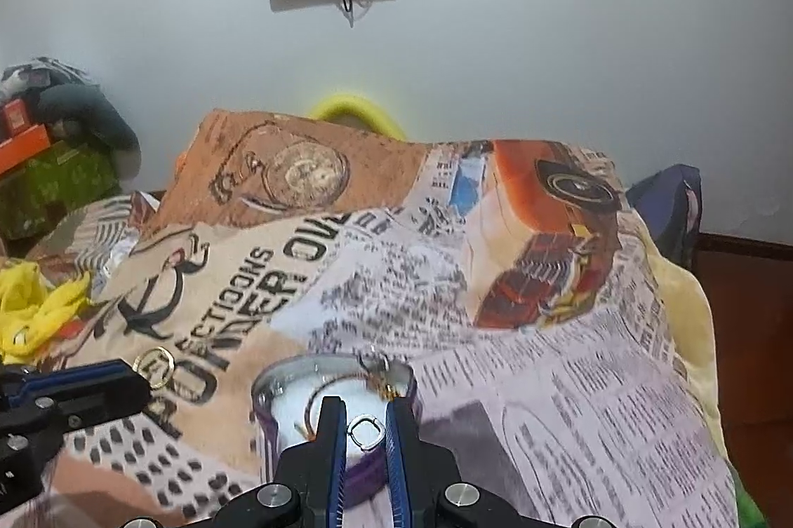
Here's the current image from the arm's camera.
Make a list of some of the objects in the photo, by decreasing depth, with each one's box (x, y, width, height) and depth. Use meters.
dark blue bag: [627, 164, 75, 105]; 1.041 m
orange box: [1, 99, 31, 38]; 1.030 m
yellow cloth: [641, 220, 87, 239]; 0.366 m

